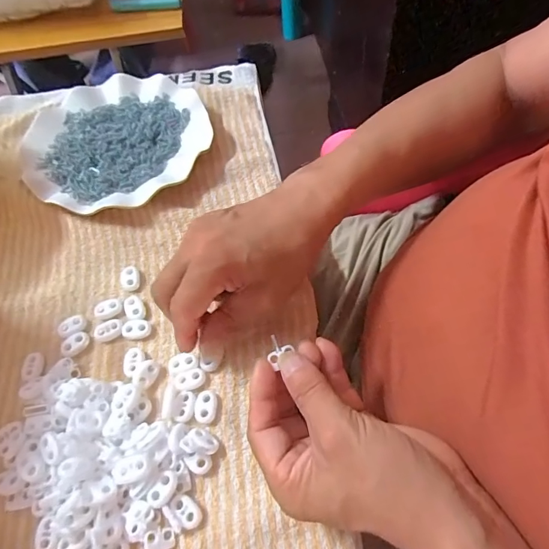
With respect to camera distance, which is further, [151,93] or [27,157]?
[151,93]

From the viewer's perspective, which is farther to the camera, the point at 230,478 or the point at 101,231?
the point at 101,231

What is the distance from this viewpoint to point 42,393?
0.315 m

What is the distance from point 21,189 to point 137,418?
10.09 inches

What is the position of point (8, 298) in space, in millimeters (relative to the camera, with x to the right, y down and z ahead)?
(-224, 20, 368)

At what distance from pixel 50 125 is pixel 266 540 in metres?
0.433

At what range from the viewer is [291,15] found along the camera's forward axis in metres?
1.285

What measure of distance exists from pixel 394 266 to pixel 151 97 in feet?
1.066

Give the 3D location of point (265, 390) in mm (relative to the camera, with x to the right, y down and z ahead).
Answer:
(-5, 71, 267)

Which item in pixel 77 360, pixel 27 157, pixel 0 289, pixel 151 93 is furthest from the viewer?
pixel 151 93

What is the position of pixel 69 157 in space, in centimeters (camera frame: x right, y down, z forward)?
(-20.0, -11.5, 42.6)

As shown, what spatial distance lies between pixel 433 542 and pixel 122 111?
0.455m

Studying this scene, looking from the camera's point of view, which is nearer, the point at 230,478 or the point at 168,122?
the point at 230,478

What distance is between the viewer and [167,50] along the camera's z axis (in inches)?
56.90

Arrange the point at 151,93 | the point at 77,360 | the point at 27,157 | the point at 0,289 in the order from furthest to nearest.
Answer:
1. the point at 151,93
2. the point at 27,157
3. the point at 0,289
4. the point at 77,360

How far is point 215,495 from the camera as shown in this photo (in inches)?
11.14

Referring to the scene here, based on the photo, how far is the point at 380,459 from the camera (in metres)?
0.213

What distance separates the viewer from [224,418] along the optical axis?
30.7cm

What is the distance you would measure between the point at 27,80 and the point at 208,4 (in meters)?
0.724

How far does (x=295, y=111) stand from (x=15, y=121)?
94.4 centimetres

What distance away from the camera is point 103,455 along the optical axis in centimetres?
28.0

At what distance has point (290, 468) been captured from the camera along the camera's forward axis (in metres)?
0.243

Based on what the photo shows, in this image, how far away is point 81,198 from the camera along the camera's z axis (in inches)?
15.60
